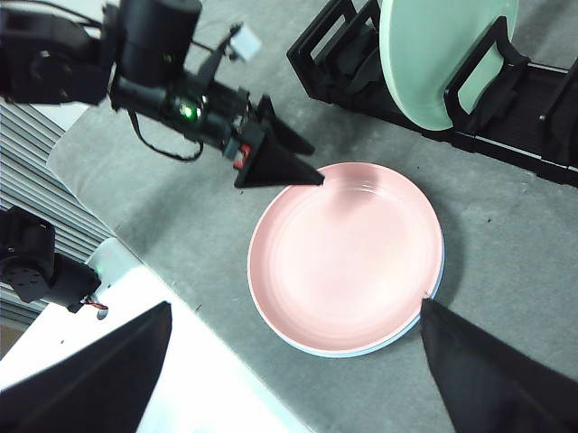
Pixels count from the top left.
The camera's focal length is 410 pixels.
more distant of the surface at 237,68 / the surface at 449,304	The surface at 237,68
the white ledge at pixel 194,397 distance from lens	43.6 cm
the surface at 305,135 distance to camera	54.6 cm
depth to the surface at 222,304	47.5 cm
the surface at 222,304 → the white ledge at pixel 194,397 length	10.1 cm
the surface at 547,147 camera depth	36.8 cm
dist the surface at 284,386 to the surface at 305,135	31.2 cm
